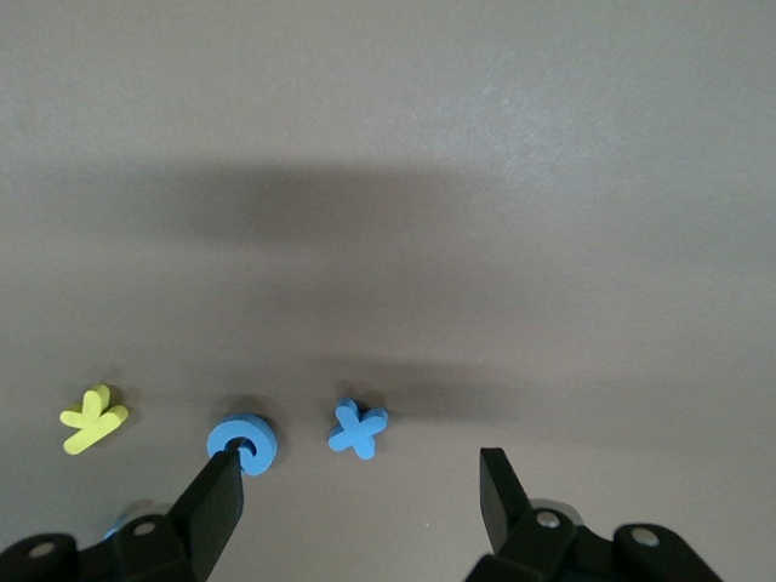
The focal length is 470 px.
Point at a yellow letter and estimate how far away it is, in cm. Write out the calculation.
Pixel: (91, 417)
Edges: (75, 405), (103, 438)
Size in pixels = √((103 - 75)² + (438 - 405)²) = 43 px
Physical size ≈ 2.2 cm
Distance from the camera = focal length · physical size / size in pixels = 470 · 2.2 / 43 = 24.0 cm
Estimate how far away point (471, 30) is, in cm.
17.8
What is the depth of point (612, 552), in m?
0.101
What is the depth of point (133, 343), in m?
0.218
